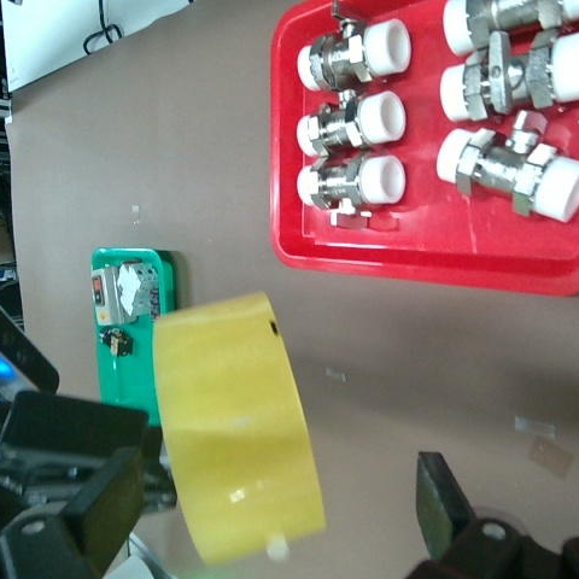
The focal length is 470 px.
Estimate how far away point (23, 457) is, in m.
0.194
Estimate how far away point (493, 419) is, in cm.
39.6
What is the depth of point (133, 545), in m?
0.929
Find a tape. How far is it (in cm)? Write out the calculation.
Pixel: (238, 446)
Opposite edges: (204, 306), (264, 550)
Size in the image = √((264 - 204)² + (550 - 306)²) = 251 px
Real size ≈ 9.3 cm
Distance from the camera = focal length × real size / size in the image = 470 × 9.3 / 251 = 17.4 cm
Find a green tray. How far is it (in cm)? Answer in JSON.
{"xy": [126, 376], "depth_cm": 86.0}
